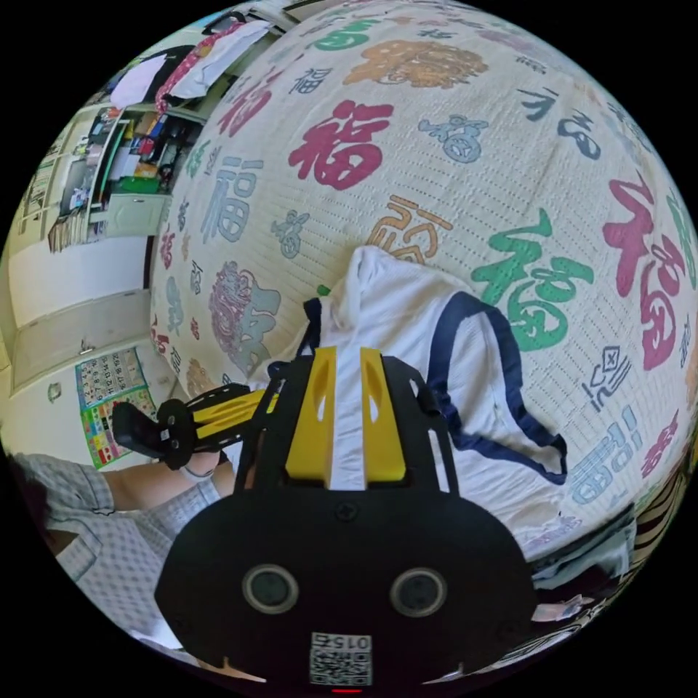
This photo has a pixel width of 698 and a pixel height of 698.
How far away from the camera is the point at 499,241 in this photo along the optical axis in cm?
12.8

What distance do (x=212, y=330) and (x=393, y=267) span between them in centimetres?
34.2

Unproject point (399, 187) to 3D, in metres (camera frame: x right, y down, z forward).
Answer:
(0.046, -0.157, 0.152)

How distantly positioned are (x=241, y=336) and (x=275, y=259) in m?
0.14

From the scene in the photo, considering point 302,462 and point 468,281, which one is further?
point 468,281

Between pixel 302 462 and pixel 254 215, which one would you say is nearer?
pixel 302 462

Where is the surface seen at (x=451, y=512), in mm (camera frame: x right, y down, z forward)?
(28, 43, 42)

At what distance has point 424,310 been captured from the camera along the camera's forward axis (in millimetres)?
164

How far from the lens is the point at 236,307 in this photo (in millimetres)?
288

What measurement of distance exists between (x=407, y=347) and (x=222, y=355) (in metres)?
0.33

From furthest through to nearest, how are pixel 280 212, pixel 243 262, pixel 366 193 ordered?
pixel 243 262 → pixel 280 212 → pixel 366 193

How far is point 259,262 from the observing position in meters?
0.25

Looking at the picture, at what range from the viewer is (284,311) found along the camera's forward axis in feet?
0.81

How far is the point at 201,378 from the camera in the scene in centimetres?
40.6

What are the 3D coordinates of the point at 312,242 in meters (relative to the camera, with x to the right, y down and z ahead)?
(-0.042, -0.126, 0.207)

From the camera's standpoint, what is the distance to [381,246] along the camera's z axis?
0.583 ft

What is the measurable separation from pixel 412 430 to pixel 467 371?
127mm

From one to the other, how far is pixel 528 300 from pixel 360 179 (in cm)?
19.5

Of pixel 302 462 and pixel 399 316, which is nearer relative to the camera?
pixel 302 462

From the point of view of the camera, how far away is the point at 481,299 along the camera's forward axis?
149mm

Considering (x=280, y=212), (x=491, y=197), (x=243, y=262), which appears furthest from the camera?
(x=243, y=262)

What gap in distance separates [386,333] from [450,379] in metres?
0.07

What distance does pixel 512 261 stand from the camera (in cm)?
12.7
